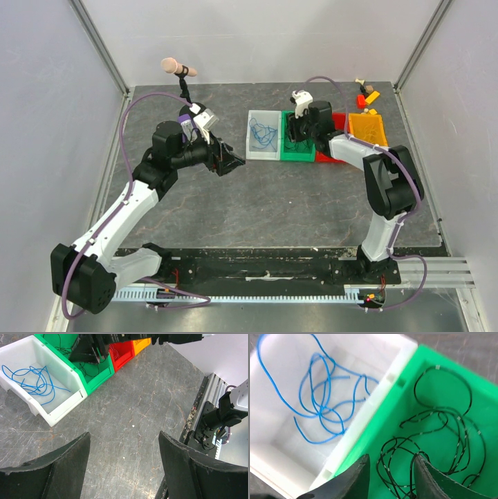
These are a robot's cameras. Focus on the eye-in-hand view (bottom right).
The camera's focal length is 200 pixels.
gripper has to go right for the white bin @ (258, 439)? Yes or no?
No.
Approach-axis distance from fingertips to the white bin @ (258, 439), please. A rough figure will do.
5 centimeters ahead.
